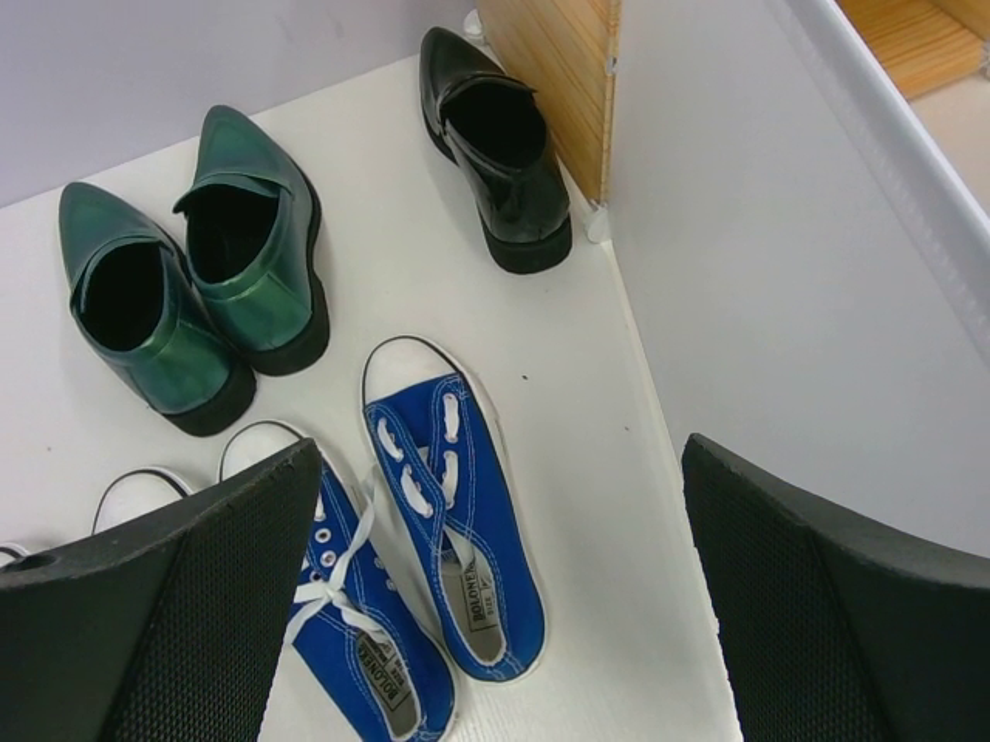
If I widen the canvas only on the side where the blue canvas sneaker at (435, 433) lies relative to the gripper, do I extend the right or left edge?
Answer: left
Which side of the blue canvas sneaker do I put my fingers on to slide it farther from the gripper, right or left, in the camera view?
Answer: right
